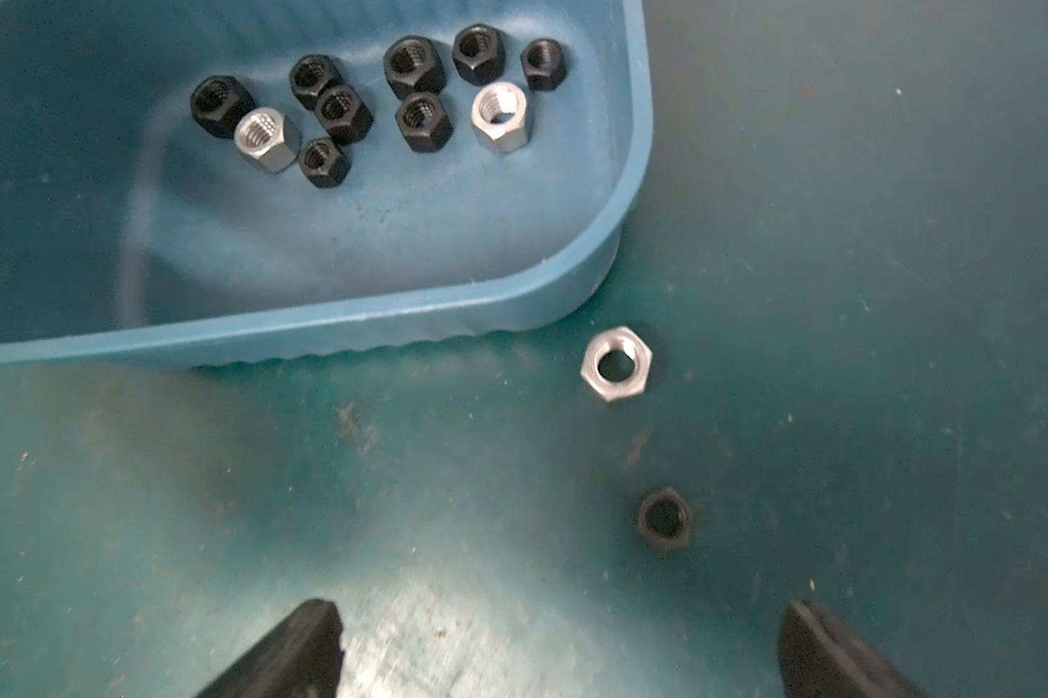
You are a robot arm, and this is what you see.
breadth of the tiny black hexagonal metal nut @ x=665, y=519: 19 millimetres
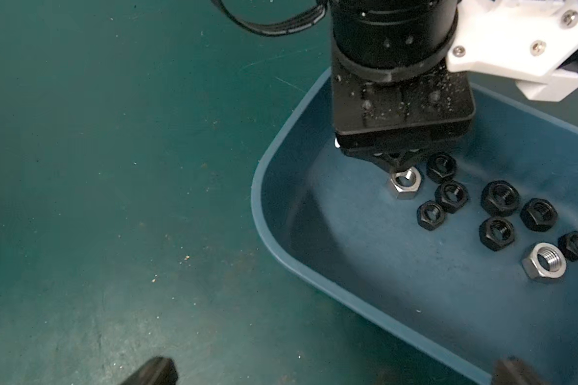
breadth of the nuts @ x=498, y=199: 30 millimetres
